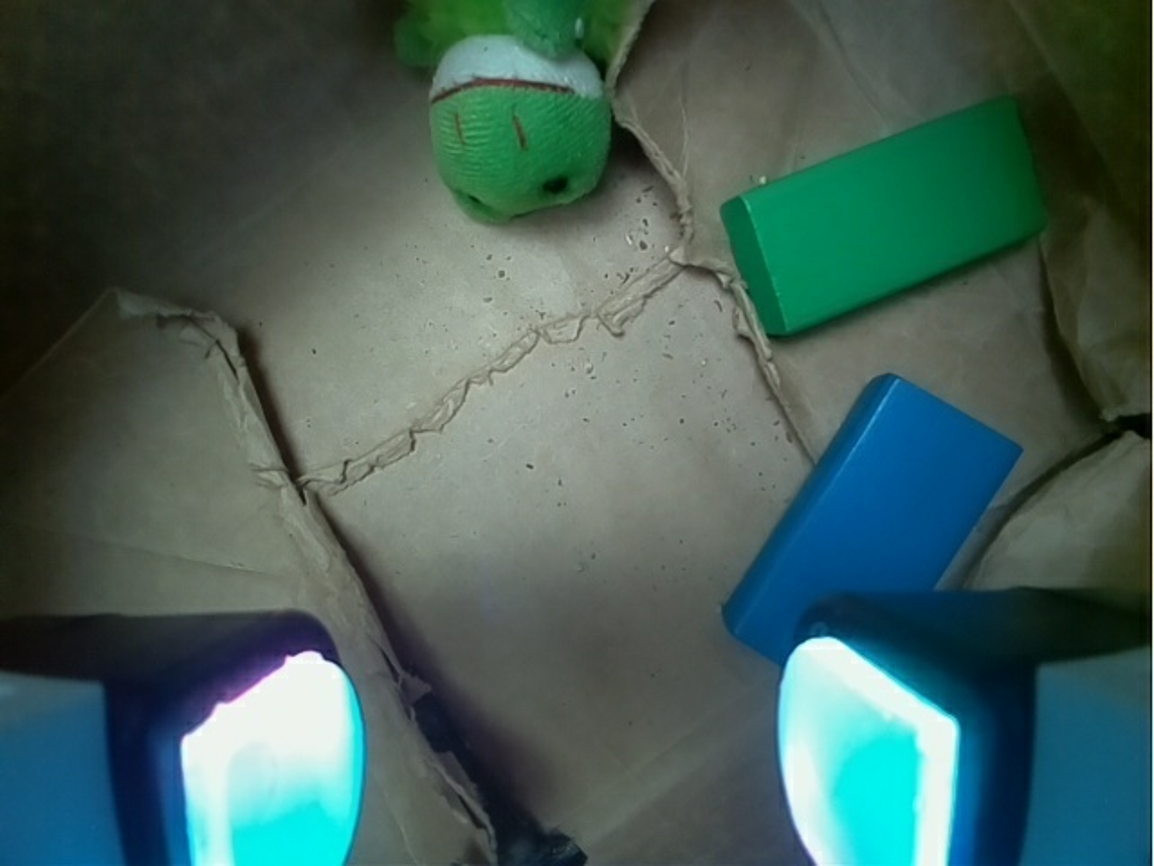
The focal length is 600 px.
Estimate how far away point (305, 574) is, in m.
0.146
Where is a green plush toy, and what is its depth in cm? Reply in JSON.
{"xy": [522, 112], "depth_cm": 11.5}
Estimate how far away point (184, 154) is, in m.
0.141
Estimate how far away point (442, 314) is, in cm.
15.3
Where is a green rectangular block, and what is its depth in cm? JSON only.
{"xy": [888, 215], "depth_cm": 12.8}
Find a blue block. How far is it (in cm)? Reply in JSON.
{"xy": [879, 509], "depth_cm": 13.0}
